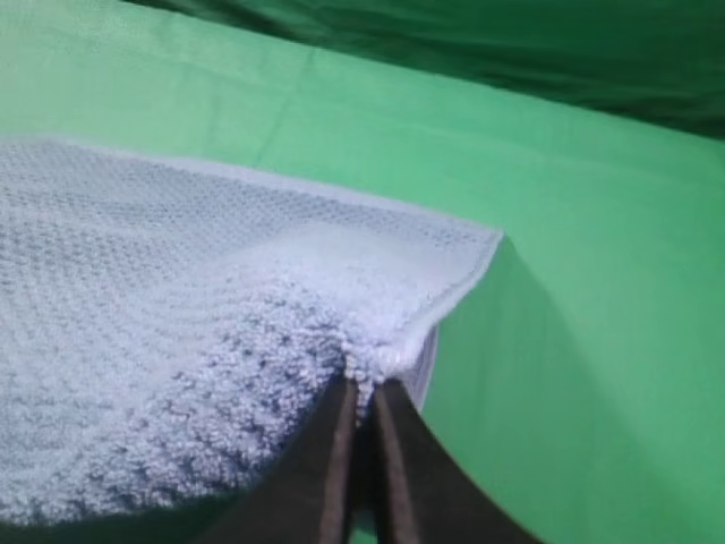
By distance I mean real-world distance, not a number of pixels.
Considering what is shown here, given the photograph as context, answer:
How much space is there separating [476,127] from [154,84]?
11.63 inches

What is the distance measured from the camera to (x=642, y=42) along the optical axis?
0.424 metres

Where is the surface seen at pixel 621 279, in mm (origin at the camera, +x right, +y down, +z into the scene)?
(185, 15, 400)

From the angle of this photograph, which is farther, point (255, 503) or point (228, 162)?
point (228, 162)

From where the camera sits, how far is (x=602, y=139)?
0.448 meters

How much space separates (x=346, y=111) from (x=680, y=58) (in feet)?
0.857

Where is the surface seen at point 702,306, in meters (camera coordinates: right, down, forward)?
(0.234, 0.033, 0.387)

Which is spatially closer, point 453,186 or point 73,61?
point 453,186

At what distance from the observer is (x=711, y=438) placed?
13.90 inches

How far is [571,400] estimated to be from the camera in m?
0.370

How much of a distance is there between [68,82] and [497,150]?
15.80 inches

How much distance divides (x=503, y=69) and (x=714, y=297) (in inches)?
9.97

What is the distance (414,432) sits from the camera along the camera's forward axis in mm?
94

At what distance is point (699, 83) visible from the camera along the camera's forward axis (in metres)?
0.439

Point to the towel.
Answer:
[171, 296]

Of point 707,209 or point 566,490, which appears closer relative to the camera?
point 566,490

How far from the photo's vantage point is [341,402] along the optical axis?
0.342 ft

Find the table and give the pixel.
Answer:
(565,249)

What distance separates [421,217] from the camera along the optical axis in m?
0.428
